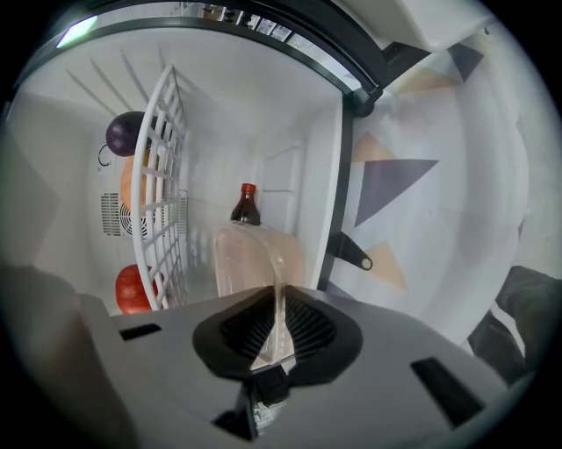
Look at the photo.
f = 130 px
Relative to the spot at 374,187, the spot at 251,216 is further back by 12.1 cm.
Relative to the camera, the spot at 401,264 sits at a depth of 10.3 cm.
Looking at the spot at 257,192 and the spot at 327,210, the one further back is the spot at 257,192.
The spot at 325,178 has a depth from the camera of 13.1 cm.
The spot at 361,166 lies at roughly 14.2 cm from the camera.
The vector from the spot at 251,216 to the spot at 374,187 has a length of 20.5 cm.
